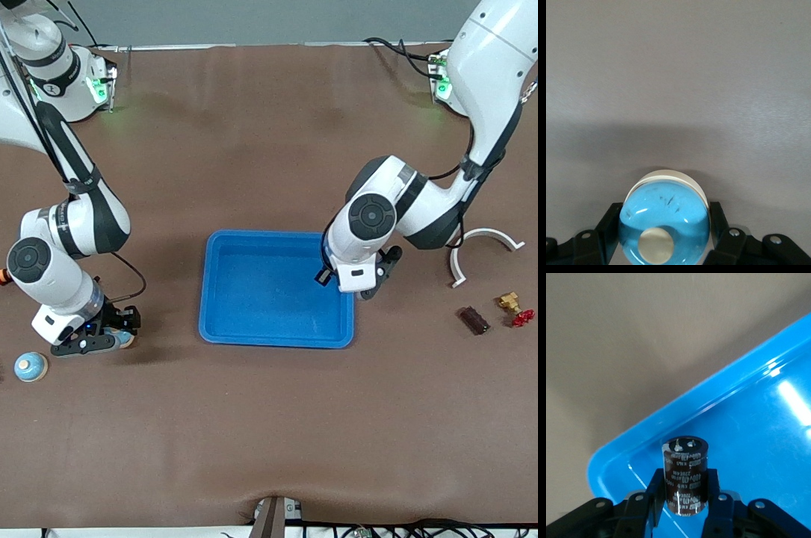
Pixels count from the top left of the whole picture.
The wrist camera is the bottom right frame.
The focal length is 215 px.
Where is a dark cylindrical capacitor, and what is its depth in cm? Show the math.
Position in the image: (683, 475)
Endpoints: (685, 436), (685, 516)
Size in the image = 516 - 436 = 80 px
Actual size ~ 5.2 cm
Distance from the camera = focal length * actual size / size in the image = 215 * 5.2 / 80 = 14.0 cm
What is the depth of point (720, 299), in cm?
15.6
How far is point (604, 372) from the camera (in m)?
0.18
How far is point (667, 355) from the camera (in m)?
0.17
